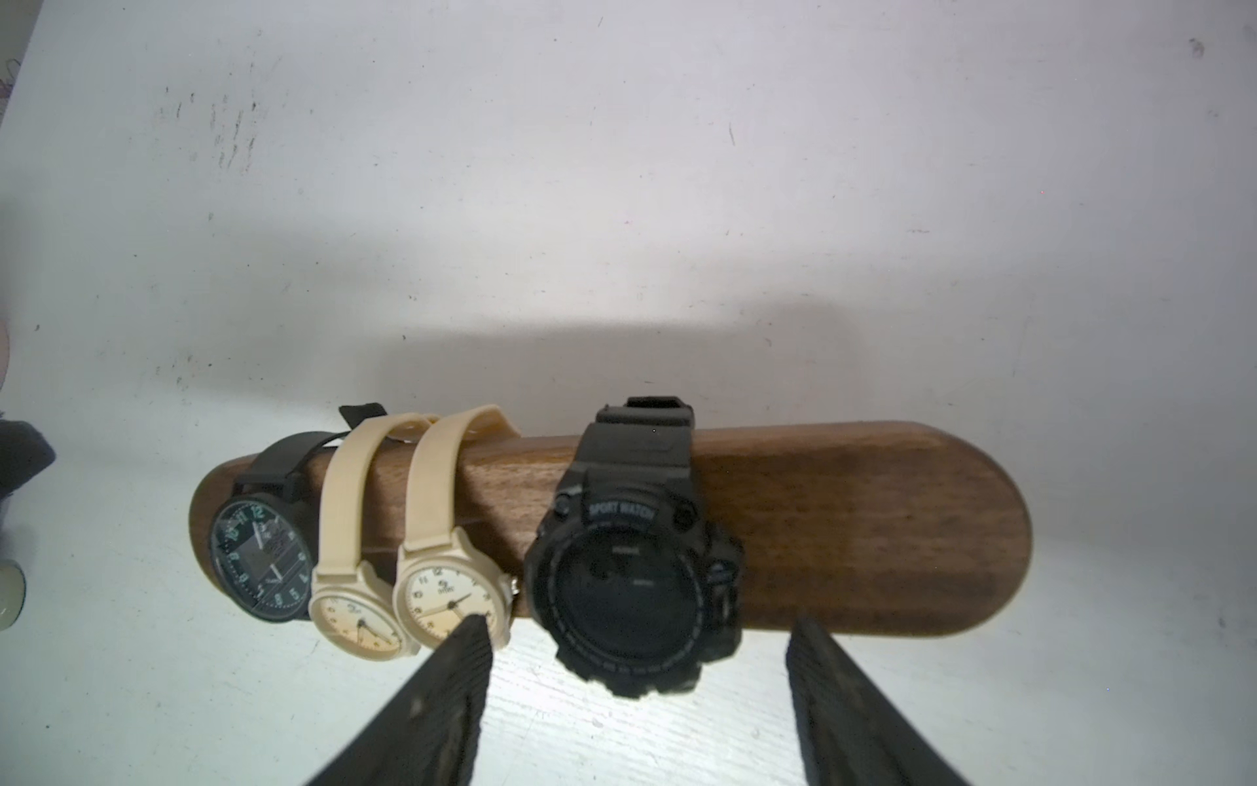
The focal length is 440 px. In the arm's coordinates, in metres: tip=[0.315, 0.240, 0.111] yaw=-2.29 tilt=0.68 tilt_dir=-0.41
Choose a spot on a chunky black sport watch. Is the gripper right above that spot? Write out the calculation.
Chunky black sport watch: at (628, 591)
Spot straight below the gripper: (646, 624)
Gap right in the picture ≈ -0.005 m
Gap up in the picture ≈ 0.007 m
Picture right, in the arm's axes = (cos(yaw), sin(yaw)) = (cos(-2.29), sin(-2.29)) = (-0.659, -0.752)
Picture up, in the arm's axes = (-sin(yaw), cos(yaw)) = (0.752, -0.659)
Move = gap right × picture right + gap up × picture up = -0.005 × (-0.659, -0.752) + 0.007 × (0.752, -0.659) = (0.009, -0.001) m
New position = tip + move = (0.315, 0.240) + (0.009, -0.001) = (0.324, 0.239) m
Length of the move = √(0.009² + (-0.001)²) = 0.009 m
Lined up (within 0.02 m)? 0.009 < 0.02, so yes
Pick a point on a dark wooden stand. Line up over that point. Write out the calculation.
Dark wooden stand: at (849, 532)
Spot straight below the gripper: (646, 624)
Gap right in the picture ≈ 0.049 m
Gap up in the picture ≈ 0.020 m
Picture right, in the arm's axes = (cos(yaw), sin(yaw)) = (cos(-2.29), sin(-2.29)) = (-0.659, -0.752)
Picture up, in the arm's axes = (-sin(yaw), cos(yaw)) = (0.752, -0.659)
Move = gap right × picture right + gap up × picture up = 0.049 × (-0.659, -0.752) + 0.020 × (0.752, -0.659) = (-0.017, -0.050) m
New position = tip + move = (0.315, 0.240) + (-0.017, -0.050) = (0.298, 0.190) m
Length of the move = √((-0.017)² + (-0.050)²) = 0.053 m
Lined up already (within 0.02 m)? 0.053 ≥ 0.02, so no
